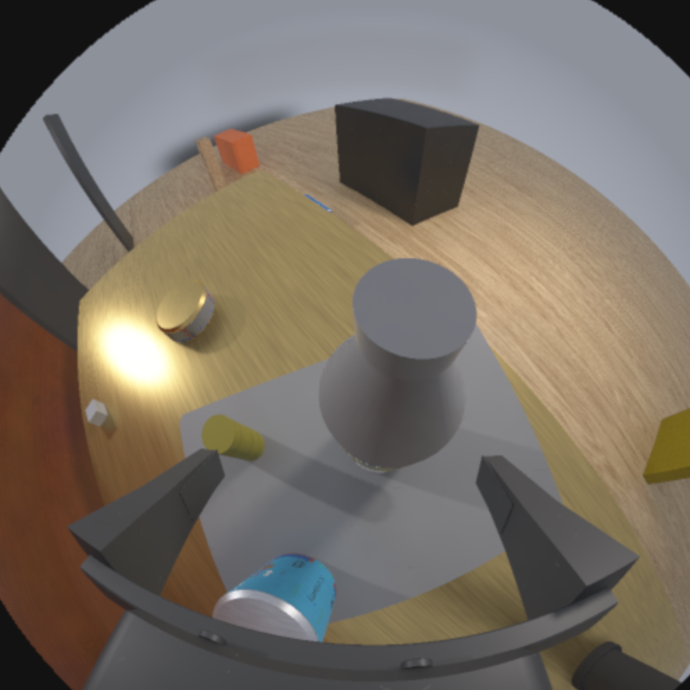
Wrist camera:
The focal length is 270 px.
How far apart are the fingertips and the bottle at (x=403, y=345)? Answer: around 0.056 metres
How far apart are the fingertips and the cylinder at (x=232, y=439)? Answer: around 0.142 metres
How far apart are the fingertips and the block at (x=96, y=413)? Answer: around 0.406 metres
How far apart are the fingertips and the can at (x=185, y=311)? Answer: around 0.313 metres
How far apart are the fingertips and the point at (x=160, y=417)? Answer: around 0.306 metres
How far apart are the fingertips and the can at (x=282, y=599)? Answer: around 0.113 metres
